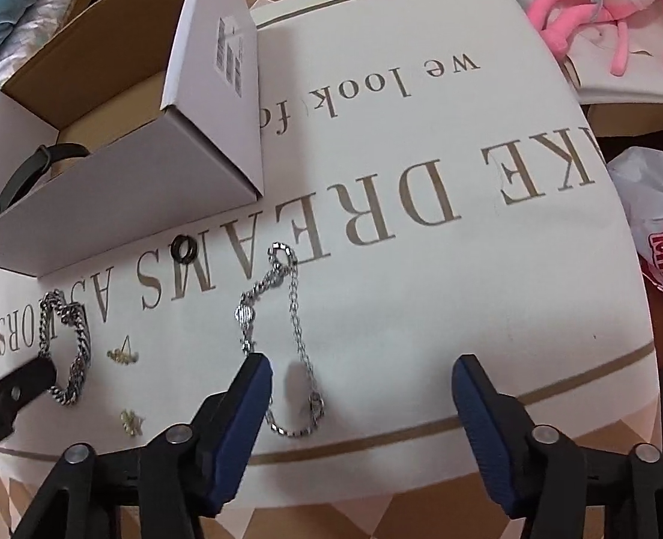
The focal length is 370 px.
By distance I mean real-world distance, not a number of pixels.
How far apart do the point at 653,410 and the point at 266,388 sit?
0.152 m

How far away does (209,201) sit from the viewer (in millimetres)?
148

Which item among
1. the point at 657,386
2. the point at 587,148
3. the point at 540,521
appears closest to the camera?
the point at 540,521

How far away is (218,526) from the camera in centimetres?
13.2

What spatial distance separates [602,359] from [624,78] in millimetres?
503

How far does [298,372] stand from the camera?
0.139 m

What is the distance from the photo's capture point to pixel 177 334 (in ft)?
0.507

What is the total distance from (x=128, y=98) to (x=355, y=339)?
0.208m

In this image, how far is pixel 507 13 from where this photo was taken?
0.151 metres

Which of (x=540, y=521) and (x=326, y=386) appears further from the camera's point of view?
(x=326, y=386)

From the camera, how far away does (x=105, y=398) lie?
0.159m

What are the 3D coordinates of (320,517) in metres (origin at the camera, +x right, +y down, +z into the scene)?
(-0.006, 0.099, 0.125)

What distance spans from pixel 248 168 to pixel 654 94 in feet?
1.924

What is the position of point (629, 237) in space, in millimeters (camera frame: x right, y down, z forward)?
(125, -14, 118)

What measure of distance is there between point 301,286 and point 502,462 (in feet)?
0.324

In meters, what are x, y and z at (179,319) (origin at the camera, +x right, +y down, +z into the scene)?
(-0.068, 0.023, 0.156)

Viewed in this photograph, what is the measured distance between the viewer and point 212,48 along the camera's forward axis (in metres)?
0.116

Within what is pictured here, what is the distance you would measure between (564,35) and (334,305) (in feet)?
1.684

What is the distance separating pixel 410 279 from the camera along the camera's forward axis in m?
0.136

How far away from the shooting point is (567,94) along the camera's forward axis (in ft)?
0.445

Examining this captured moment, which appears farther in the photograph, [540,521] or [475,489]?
[475,489]

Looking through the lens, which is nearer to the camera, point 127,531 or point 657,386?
point 657,386

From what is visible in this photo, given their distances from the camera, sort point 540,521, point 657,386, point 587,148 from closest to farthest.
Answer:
point 540,521 → point 657,386 → point 587,148
